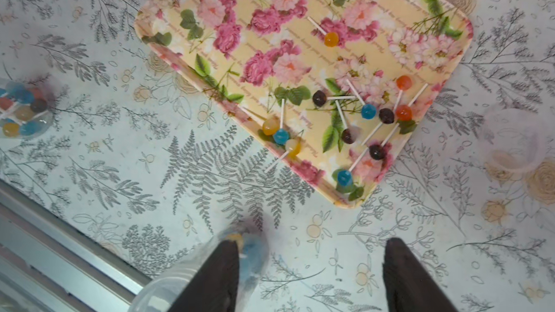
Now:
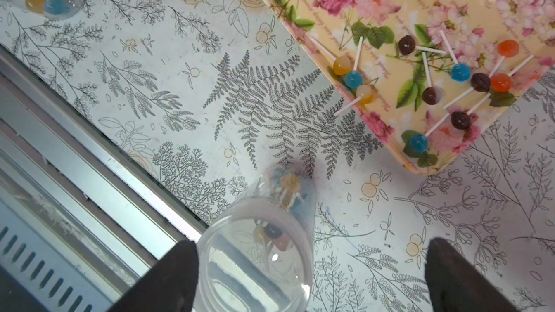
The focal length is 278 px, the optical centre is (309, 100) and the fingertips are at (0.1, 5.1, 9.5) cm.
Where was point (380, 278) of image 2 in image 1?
out of view
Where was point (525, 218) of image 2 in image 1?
[455, 227]
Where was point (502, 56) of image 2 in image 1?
[400, 90]
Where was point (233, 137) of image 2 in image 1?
[189, 208]
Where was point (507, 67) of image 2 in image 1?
[408, 97]
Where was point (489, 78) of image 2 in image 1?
[393, 110]
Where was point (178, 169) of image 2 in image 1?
[145, 248]
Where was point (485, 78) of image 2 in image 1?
[388, 112]
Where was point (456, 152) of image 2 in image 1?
[377, 181]
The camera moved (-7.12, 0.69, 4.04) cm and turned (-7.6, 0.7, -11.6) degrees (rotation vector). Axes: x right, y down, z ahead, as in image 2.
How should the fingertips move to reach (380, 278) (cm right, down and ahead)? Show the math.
In image 1: out of view, so can't triangulate
Depth ≈ 23.5 cm
Right of the camera ≈ 6.0 cm
Down from the camera ≈ 14.1 cm
From the fingertips = (right, down, depth) - fingertips = (6.0, 14.1, 23.5) - (0.1, 5.1, 9.5) = (5.9, 9.0, 14.0) cm
Would closing now pinch that exact spot? no
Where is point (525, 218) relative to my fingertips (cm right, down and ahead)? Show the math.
In image 1: (455, 227)
Lens distortion: small
Without the rotation = (455, 227) rotated by (7.6, -0.7, 11.6) degrees = (420, 209)
Disparity in x = 420 - 525 = -105 px
Pixels from centre = 420 - 309 = 111 px
Depth = (focal length × move right - pixels from centre × move ahead) / disparity = (278 × (-7.12) - 111 × 4.04) / (-105) = (-1979.36 - 448.44) / (-105) = -2427.8 / (-105) = 23.1 cm
Right of the camera ≈ 18.0 cm
Down from the camera ≈ 9.2 cm
From the fingertips = (right, down, depth) - fingertips = (18.0, 9.2, 23.1) - (0.1, 5.1, 9.5) = (17.9, 4.1, 13.6) cm
Would closing now pinch that exact spot? no
